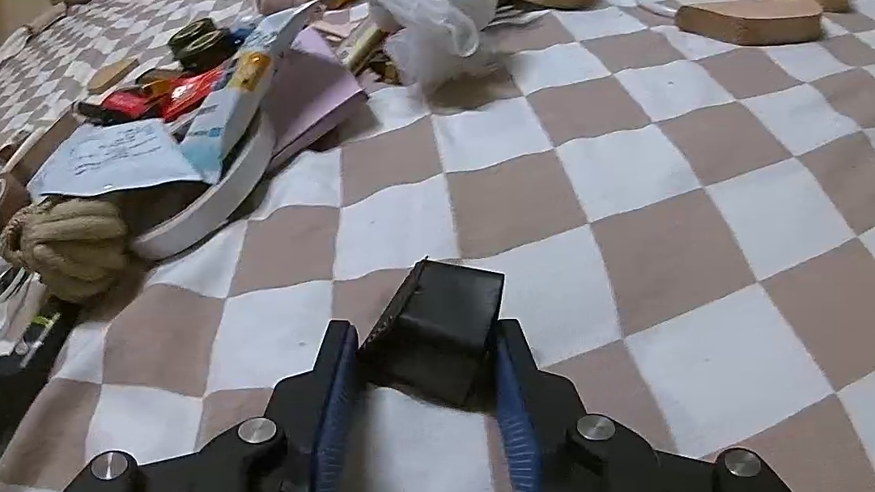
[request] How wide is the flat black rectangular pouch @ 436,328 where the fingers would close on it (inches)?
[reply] Something like 1 inch.
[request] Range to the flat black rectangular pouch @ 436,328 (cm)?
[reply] The flat black rectangular pouch @ 436,328 sits about 11 centimeters away.
